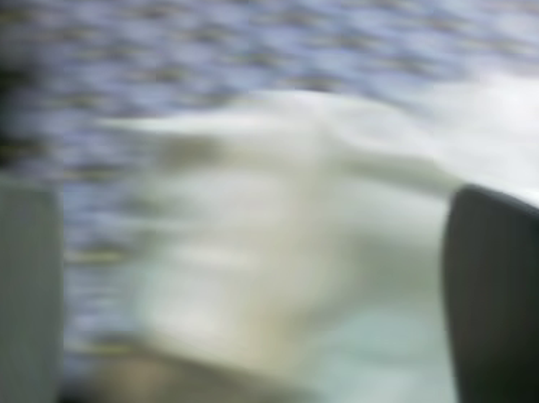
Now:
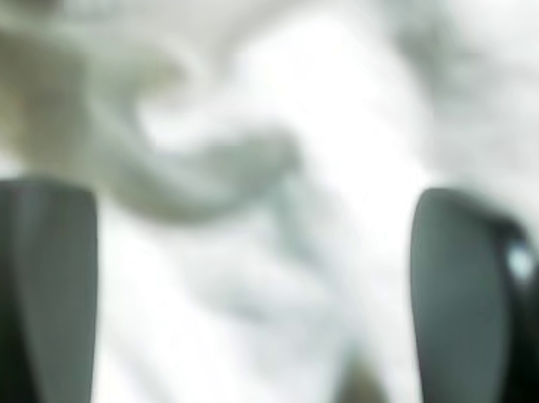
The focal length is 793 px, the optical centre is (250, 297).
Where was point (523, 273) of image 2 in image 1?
on the gripper
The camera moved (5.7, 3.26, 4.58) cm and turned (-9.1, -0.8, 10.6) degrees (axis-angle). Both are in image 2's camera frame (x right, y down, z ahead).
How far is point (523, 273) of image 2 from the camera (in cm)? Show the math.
In image 1: it moves with the camera, so can't triangulate
Estimated depth: about 8.4 cm
